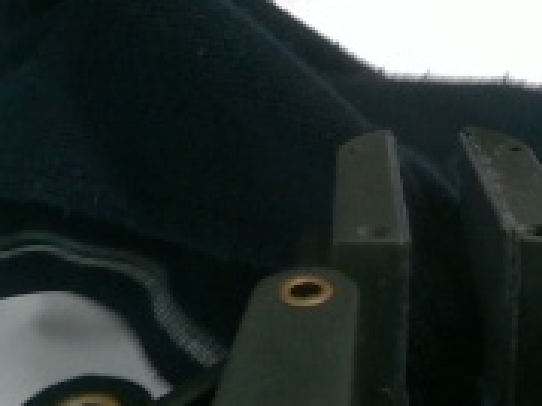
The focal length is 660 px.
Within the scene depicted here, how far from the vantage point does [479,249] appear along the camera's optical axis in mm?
90

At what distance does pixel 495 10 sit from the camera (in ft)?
1.444

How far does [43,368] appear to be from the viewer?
0.258 m

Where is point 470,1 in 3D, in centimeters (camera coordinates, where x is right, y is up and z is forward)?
(14.3, 14.4, 44.7)

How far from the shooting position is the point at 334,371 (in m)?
0.060

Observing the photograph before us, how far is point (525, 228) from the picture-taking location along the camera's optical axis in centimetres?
7.7

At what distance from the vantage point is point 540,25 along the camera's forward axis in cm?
42.8

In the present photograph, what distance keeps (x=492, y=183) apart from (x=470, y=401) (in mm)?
31

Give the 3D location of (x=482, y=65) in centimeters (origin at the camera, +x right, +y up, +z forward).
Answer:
(13.3, 8.6, 39.3)

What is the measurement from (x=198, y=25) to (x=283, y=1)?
0.291 m

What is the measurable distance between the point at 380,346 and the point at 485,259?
0.020 metres

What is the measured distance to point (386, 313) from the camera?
79mm

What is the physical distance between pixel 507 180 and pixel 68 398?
0.061 meters

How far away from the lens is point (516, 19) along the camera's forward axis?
433 millimetres

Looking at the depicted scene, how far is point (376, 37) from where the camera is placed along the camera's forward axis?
0.409 meters

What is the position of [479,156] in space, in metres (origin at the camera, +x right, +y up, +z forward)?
(0.034, 0.008, 0.104)

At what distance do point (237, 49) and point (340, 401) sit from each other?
0.357ft

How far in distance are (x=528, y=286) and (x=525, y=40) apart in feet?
1.264
